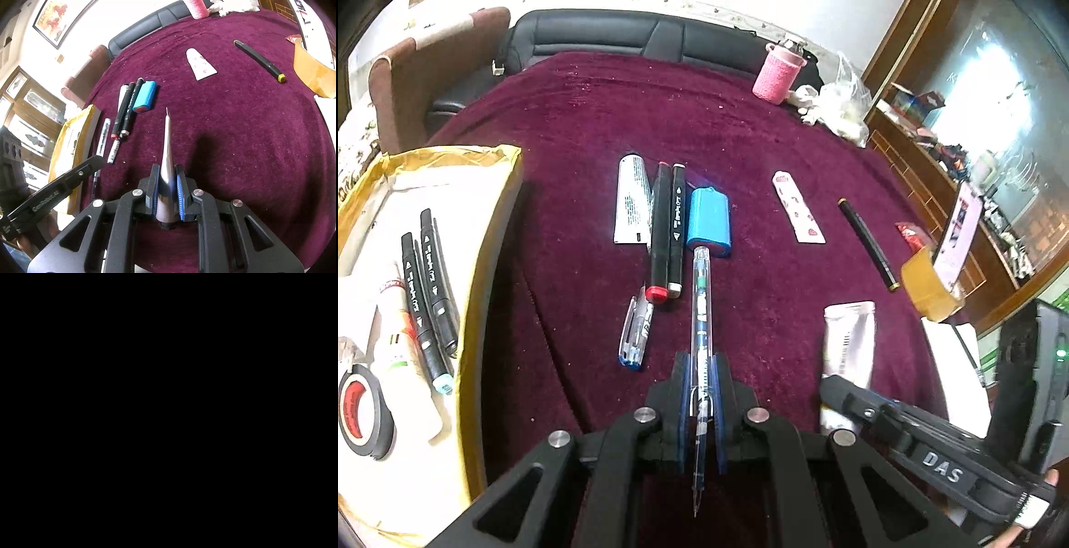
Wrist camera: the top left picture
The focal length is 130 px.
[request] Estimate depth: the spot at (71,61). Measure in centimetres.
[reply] 158.5 cm
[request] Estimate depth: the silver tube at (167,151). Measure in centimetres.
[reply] 10.9 cm
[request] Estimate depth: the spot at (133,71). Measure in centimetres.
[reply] 36.2 cm
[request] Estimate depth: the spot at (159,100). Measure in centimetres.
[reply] 22.3 cm
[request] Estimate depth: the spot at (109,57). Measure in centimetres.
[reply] 144.4 cm
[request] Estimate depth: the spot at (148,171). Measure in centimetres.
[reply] 16.6 cm
